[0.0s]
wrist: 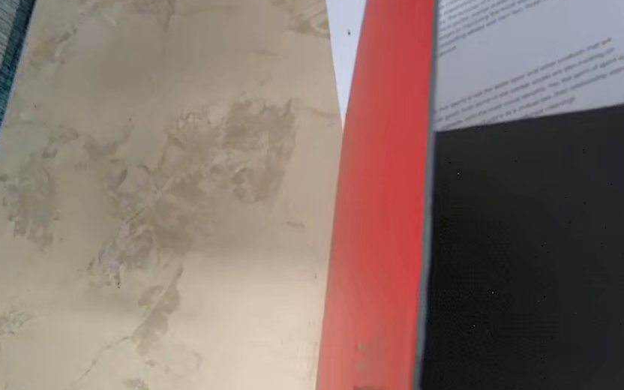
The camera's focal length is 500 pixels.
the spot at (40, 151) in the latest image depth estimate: 0.580 metres.
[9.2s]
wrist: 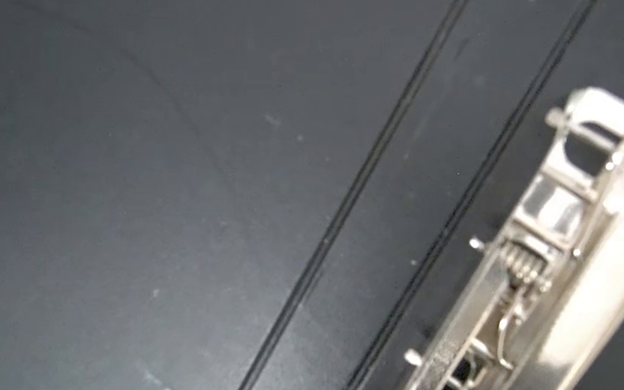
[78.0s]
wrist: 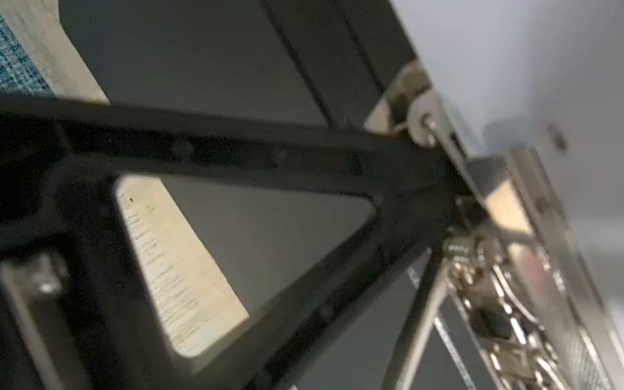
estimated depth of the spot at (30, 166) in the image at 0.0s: 0.581 metres.
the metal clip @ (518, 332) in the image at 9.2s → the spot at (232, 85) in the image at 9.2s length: 0.075 metres.
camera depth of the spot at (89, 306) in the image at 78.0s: 0.070 metres.
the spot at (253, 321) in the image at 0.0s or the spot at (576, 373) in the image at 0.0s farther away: The spot at (253, 321) in the image at 0.0s.
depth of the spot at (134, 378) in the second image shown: 0.121 metres.
